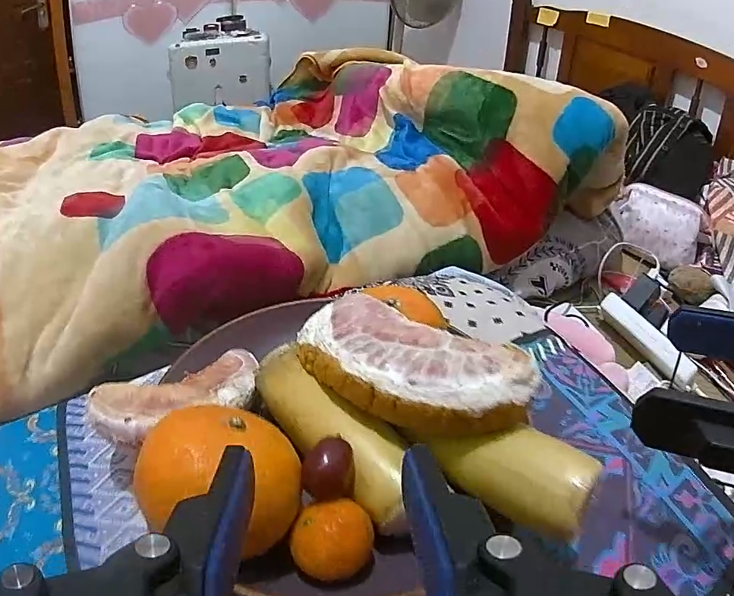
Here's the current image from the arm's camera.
Prompt: Give me the range from the camera to the spot at [636, 559]. Give it in inches. Tell me briefly.
Response: Relative to the camera, the spot at [636, 559] sits at a depth of 6.8in.

Prompt: Give me the range from the camera to the spot at [61, 593]. Give it in inches. Tell me briefly.
Response: Relative to the camera, the spot at [61, 593] sits at a depth of 2.2in.

Prompt: Give me the range from the camera to the spot at [466, 244]. Give it in inches. Tell me briefly.
Response: Relative to the camera, the spot at [466, 244] sits at a depth of 22.1in.

Prompt: Give me the range from the camera to the spot at [341, 133]. Give it in inches. Tell me briefly.
Response: Relative to the camera, the spot at [341, 133] sits at a depth of 33.9in.

